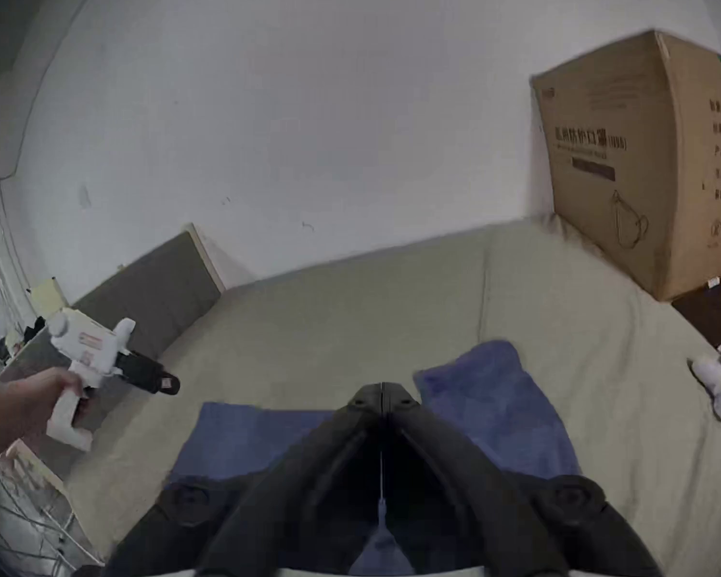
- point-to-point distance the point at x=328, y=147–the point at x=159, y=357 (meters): 1.00
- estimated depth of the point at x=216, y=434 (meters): 0.44
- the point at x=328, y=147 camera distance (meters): 0.87
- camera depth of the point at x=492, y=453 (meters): 0.27
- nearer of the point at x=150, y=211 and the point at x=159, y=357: point at x=159, y=357
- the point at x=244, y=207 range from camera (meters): 1.06
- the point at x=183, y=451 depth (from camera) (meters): 0.42
